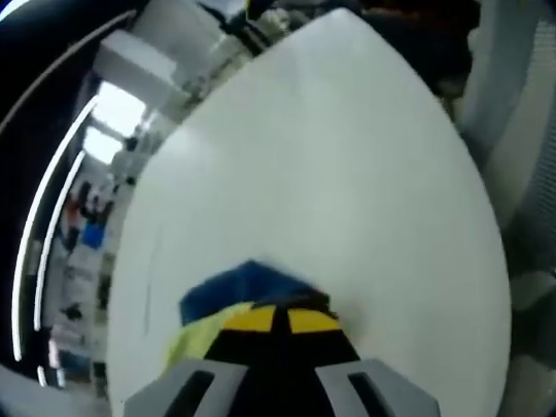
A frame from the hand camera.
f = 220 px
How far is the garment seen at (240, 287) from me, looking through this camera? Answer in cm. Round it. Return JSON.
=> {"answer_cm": 20}
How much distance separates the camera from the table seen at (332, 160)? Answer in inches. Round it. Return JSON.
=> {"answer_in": 9}
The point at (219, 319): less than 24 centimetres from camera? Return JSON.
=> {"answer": true}
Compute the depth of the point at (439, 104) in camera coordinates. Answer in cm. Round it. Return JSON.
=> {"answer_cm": 16}
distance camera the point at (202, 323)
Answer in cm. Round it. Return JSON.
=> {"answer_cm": 18}
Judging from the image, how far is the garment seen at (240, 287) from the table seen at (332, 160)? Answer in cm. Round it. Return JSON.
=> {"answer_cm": 16}
